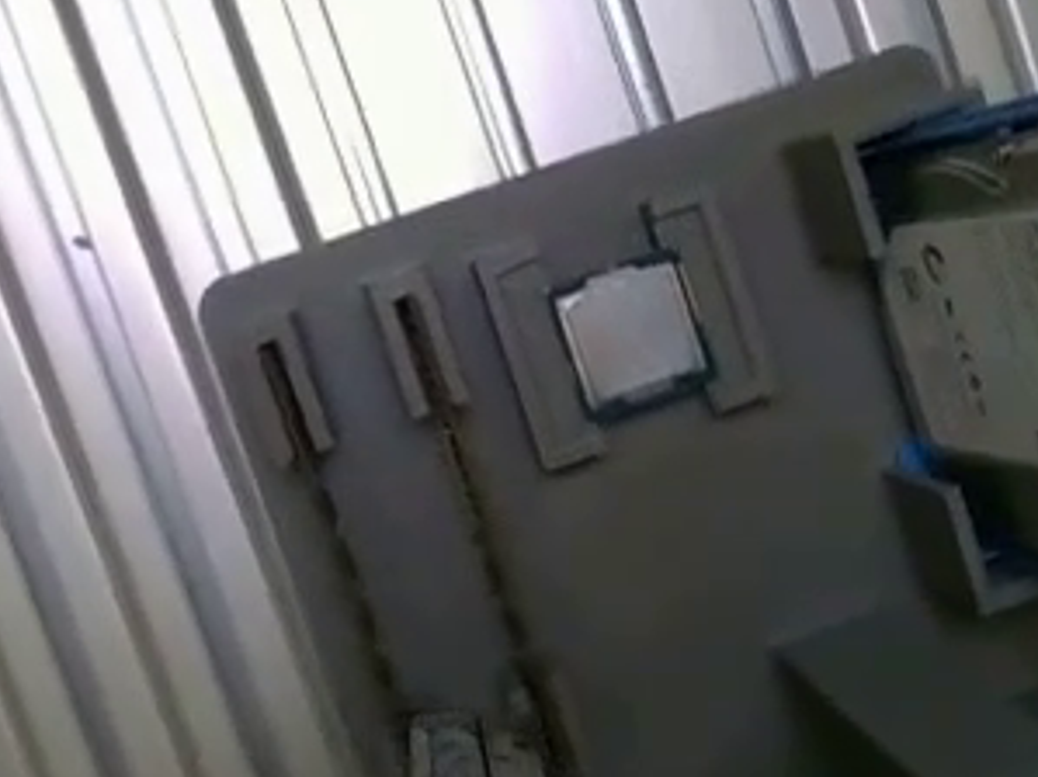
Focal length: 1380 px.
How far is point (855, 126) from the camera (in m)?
0.327
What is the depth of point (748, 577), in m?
0.370
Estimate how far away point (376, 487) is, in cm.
36.3
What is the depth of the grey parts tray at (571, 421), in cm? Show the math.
Actual size ≈ 16.3 cm
Edges: (349, 708), (945, 510)
Size in the image = √((945 - 349)² + (708 - 510)²) = 628 px
Depth = focal length × actual size / size in the image = 1380 × 16.3 / 628 = 35.8 cm
